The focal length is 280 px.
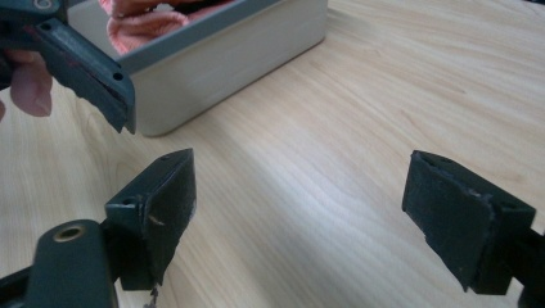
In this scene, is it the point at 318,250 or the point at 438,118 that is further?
the point at 438,118

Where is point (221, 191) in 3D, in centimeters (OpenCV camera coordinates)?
(-4.0, 3.0, 22.2)

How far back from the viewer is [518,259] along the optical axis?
0.204ft

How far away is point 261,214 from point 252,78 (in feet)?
0.509

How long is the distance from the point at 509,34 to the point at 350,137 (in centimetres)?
22.8

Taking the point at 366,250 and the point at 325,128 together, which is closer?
the point at 366,250

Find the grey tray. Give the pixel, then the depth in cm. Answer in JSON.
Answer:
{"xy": [212, 58], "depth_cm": 24.9}

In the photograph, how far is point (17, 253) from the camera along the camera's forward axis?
0.213m

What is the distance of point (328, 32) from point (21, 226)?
36.8cm

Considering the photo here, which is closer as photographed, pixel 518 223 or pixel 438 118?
pixel 518 223

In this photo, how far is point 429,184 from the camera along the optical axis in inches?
3.26

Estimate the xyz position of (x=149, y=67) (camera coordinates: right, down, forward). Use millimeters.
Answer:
(-95, -67, 215)

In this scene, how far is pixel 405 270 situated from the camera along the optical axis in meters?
0.169

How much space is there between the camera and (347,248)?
182 mm

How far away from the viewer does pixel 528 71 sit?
0.848ft

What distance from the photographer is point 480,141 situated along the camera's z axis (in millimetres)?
218

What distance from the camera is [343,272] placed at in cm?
17.3

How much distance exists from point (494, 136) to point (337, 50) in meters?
0.177
